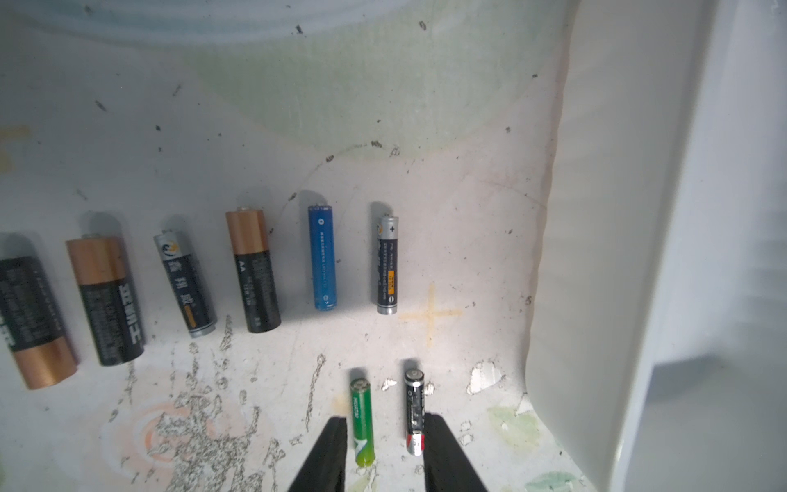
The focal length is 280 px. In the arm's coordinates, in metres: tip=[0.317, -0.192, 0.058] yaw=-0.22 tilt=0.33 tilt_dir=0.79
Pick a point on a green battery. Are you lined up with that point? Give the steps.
Green battery: pixel (359, 386)
Where the gripper would land: (371, 345)
Offset right in the image ≈ -0.006 m
Offset up in the image ≈ -0.018 m
Image right, in the arm's axes = (cos(yaw), sin(yaw)) = (cos(-0.22), sin(-0.22)) = (0.976, -0.218)
Image up, in the arm's axes = (-sin(yaw), cos(yaw)) = (0.218, 0.976)
Move = offset right × image right + offset up × image up = -0.006 × (0.976, -0.218) + (-0.018) × (0.218, 0.976) = (-0.010, -0.016) m
Goal = tip + move = (0.317, -0.192) + (-0.010, -0.016) = (0.307, -0.208) m
Distance to move = √((-0.010)² + (-0.016)²) = 0.019 m
Lined up (within 0.02 m)? 0.019 < 0.02, so yes
